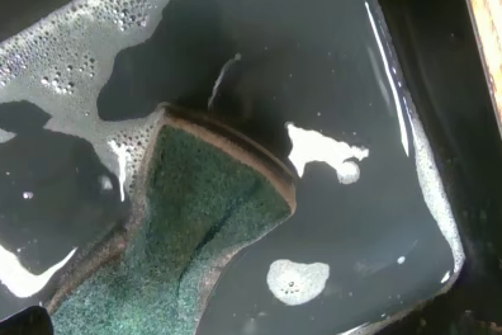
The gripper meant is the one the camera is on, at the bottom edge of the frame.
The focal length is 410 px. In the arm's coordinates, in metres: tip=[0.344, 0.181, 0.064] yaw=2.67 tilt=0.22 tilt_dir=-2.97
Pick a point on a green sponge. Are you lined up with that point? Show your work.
Green sponge: at (216, 197)
Going straight down, the gripper lands at: (226, 247)
Error right in the picture: about -0.003 m
Error up in the picture: about 0.017 m
Picture right, in the arm's axes = (cos(yaw), sin(yaw)) = (cos(2.67), sin(2.67)) = (-0.891, 0.454)
Picture up, in the arm's axes = (-sin(yaw), cos(yaw)) = (-0.454, -0.891)
Move = error right * picture right + error up * picture up = -0.003 * (-0.891, 0.454) + 0.017 * (-0.454, -0.891) = (-0.005, -0.017) m
Target = tip + move = (0.344, 0.181) + (-0.005, -0.017) = (0.339, 0.164) m
Distance to move = sqrt((-0.005)^2 + (-0.017)^2) = 0.018 m
Lined up (within 0.02 m)? 0.018 < 0.02, so yes
